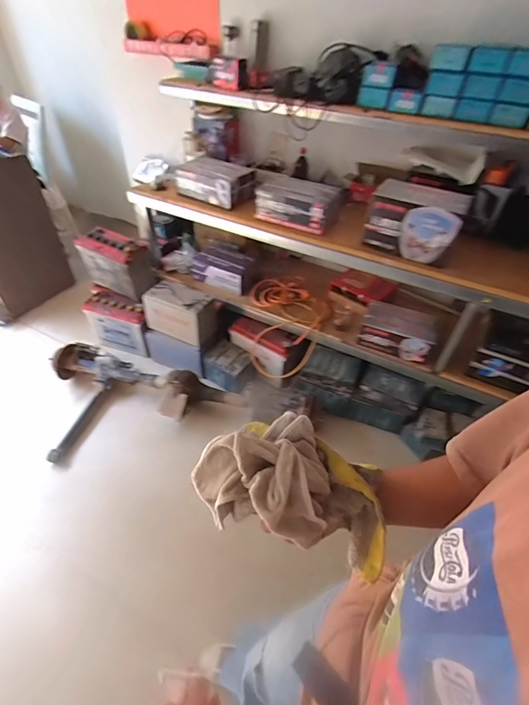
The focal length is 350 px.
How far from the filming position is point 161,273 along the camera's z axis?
6.681 feet

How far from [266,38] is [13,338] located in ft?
6.86

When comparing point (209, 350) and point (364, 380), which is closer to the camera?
point (364, 380)

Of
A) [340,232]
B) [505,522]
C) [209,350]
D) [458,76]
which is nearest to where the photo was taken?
[505,522]

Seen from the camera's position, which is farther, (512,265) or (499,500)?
(512,265)

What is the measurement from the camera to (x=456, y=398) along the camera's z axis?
1.53 m

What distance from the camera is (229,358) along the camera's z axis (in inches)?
75.23

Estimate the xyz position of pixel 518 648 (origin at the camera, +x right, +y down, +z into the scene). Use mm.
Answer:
(136, 158, 190)

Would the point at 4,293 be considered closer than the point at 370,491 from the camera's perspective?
No

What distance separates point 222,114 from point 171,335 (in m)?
1.12

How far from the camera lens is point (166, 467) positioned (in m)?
1.54

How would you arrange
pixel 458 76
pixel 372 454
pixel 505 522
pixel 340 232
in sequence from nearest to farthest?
pixel 505 522 < pixel 458 76 < pixel 340 232 < pixel 372 454

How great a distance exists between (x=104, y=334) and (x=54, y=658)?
1435mm

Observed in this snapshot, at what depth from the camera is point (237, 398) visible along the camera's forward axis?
1.79m

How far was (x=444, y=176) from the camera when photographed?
1423 mm

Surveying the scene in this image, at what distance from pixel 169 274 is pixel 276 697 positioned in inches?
73.18

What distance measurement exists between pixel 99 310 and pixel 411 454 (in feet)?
5.74

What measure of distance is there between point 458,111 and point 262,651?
1.63 m

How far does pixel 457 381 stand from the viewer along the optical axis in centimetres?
150.3

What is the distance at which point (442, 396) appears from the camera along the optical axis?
1558 mm

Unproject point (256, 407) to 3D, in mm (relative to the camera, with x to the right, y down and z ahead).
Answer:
(-37, 264, 1692)

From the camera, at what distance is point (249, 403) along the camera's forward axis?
1.69m

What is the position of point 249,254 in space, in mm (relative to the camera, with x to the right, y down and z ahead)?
(-88, -580, 2089)
